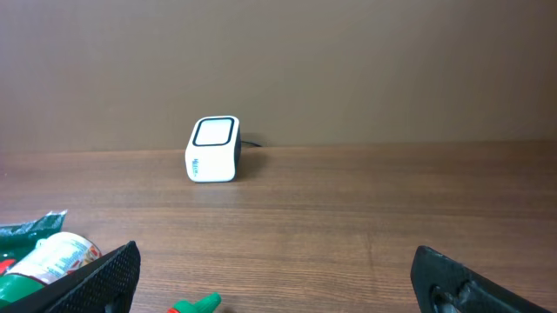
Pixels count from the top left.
Q: In which direction and by how much should the end effector translate sideways to align with the white barcode scanner? A rough figure will do.
A: Roughly 11 cm left for the white barcode scanner.
Q: How far must the jaws travel forward to reach the level of the white barcode scanner? A rough figure will do.
A: About 39 cm along the axis.
